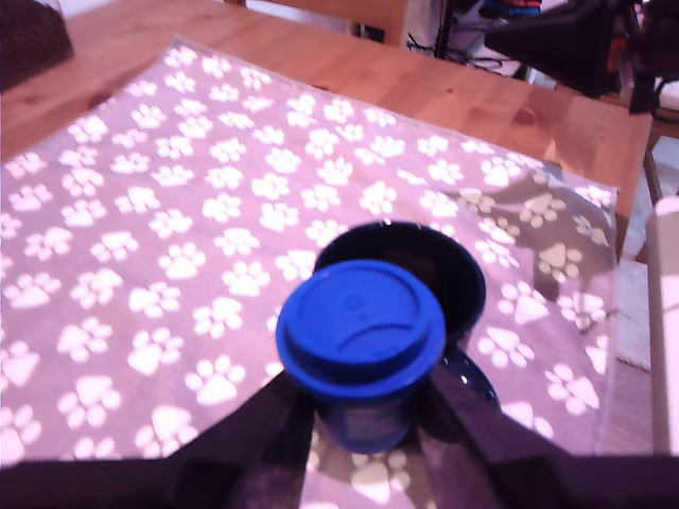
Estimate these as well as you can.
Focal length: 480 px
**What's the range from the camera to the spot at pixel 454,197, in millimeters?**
419

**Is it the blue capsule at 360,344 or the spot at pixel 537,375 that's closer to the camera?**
blue capsule at 360,344

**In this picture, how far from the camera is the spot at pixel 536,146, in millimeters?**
478

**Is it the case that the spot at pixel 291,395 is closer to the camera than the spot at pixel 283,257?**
yes

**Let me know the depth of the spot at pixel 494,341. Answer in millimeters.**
313

